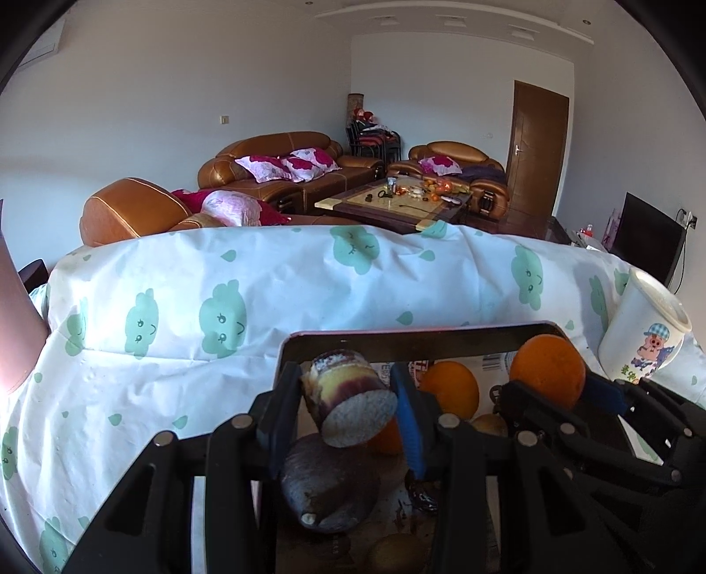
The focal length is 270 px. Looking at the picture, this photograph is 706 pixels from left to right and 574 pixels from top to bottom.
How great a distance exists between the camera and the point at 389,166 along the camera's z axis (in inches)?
125.17

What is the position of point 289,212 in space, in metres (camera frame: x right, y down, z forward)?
(-0.442, -0.713, 2.042)

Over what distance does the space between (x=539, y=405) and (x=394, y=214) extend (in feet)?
4.77

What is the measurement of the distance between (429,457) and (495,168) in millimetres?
3964

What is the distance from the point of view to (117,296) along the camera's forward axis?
20.1cm

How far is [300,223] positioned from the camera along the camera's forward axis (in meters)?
1.45

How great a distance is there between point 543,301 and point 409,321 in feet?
0.50

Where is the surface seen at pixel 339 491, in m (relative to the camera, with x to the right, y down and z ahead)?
(-0.002, 0.074, 0.086)

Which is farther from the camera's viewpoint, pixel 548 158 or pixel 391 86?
pixel 391 86

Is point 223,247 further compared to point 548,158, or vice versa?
point 548,158

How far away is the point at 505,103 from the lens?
2612mm

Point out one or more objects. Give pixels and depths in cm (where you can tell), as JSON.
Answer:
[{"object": "dark purple fruit", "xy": [326, 481], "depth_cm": 8.8}, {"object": "dark paper-lined tray", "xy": [414, 338], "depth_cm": 16.3}, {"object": "brownish round fruit", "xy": [392, 551]}]

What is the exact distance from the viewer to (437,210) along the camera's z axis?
153.1cm

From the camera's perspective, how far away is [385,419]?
97mm

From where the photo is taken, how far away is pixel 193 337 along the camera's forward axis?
201 mm

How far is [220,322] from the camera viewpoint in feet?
0.67

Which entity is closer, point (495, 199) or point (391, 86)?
point (495, 199)

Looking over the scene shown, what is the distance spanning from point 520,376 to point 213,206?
4.301ft
